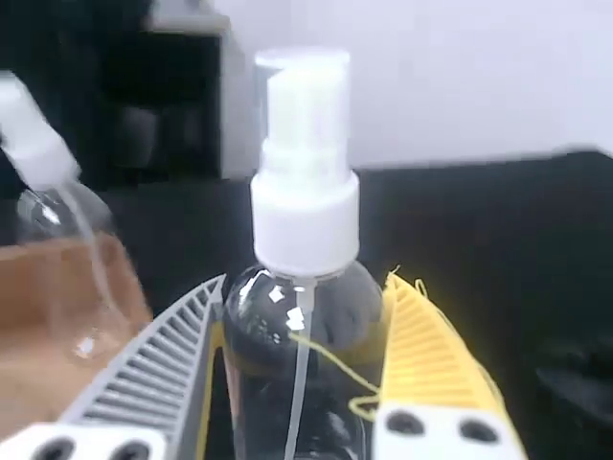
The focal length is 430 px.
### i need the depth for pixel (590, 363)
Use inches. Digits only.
13.3

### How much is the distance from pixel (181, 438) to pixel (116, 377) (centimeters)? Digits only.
2.2

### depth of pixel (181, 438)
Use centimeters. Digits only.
7.9

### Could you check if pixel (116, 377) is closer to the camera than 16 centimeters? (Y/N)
Y

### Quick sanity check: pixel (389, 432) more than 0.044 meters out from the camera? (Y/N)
Y

